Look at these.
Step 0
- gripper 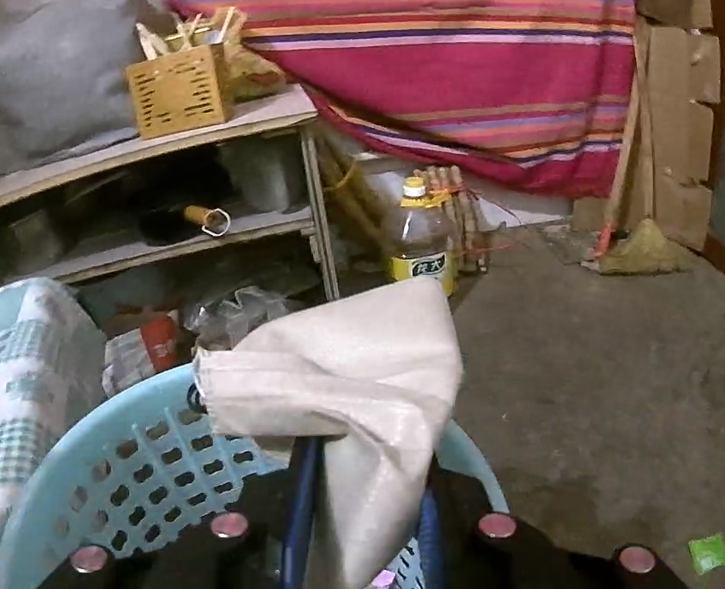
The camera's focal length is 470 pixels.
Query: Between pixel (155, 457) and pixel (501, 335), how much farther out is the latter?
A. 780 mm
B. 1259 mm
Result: A. 780 mm
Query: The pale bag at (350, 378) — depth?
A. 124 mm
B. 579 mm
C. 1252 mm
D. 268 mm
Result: A. 124 mm
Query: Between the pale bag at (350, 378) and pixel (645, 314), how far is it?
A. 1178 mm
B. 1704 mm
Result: A. 1178 mm
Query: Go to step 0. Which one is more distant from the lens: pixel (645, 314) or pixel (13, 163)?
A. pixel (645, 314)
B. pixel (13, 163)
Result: A. pixel (645, 314)
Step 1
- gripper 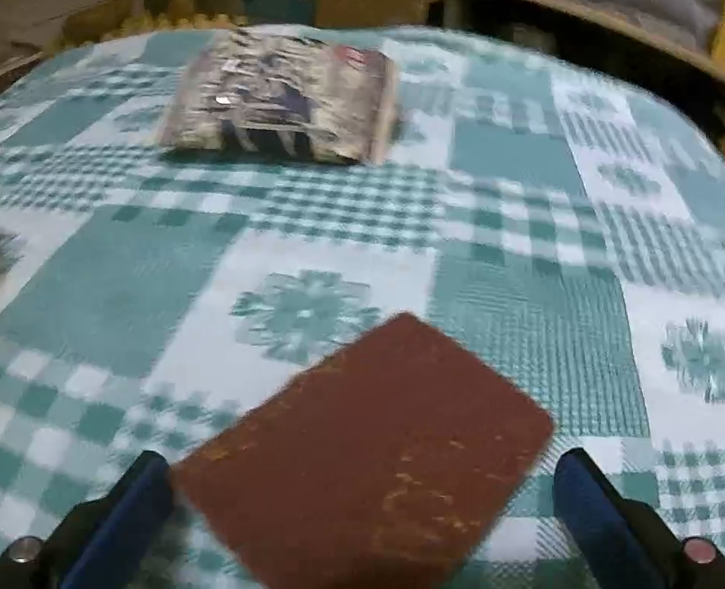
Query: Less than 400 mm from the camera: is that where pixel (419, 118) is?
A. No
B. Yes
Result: B. Yes
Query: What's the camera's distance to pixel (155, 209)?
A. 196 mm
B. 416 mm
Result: A. 196 mm
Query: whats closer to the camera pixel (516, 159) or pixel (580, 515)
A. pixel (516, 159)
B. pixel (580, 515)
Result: B. pixel (580, 515)
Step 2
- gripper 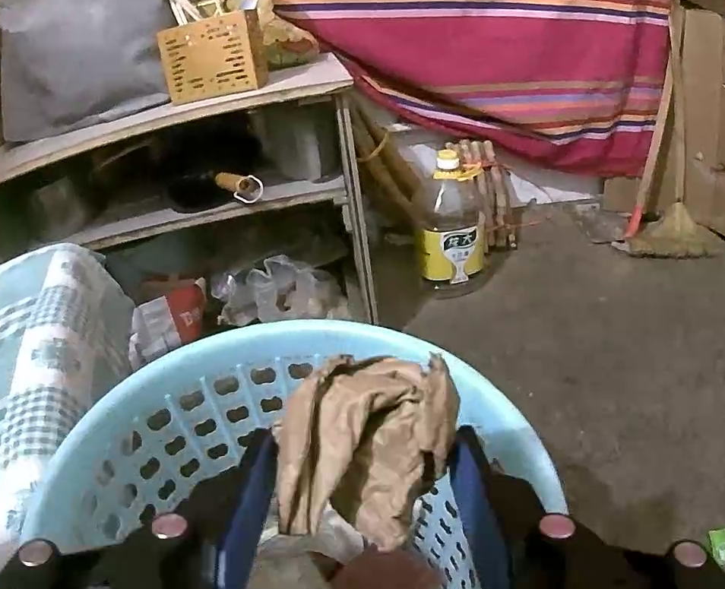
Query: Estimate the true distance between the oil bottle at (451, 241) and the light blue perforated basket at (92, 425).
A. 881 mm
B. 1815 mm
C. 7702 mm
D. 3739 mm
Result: A. 881 mm
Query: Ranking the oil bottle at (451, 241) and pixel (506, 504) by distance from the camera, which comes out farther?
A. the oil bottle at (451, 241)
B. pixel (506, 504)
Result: A. the oil bottle at (451, 241)
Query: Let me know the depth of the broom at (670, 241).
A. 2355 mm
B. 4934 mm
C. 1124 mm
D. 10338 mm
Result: C. 1124 mm
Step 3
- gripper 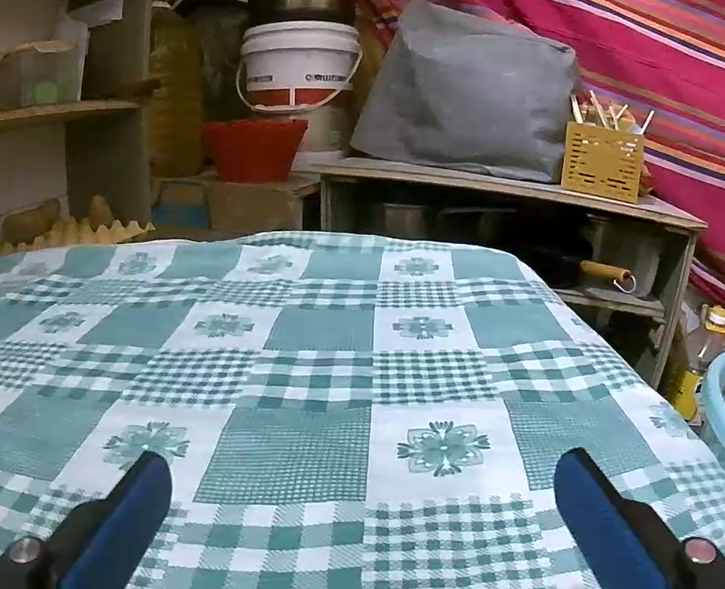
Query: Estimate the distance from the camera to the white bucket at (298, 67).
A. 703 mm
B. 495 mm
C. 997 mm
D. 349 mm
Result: C. 997 mm
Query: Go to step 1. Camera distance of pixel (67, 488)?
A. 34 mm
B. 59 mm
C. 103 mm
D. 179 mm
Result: C. 103 mm
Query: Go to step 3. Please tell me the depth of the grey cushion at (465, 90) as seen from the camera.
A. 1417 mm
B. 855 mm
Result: B. 855 mm
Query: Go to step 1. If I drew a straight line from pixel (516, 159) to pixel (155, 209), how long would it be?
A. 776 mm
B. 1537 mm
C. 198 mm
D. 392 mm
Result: C. 198 mm
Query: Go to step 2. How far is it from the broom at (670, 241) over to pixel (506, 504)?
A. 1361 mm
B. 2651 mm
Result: A. 1361 mm
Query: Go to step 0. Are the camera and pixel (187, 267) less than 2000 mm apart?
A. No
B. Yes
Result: B. Yes
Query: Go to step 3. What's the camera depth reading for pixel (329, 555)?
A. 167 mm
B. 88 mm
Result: A. 167 mm
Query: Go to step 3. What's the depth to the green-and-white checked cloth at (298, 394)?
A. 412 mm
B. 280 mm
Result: B. 280 mm
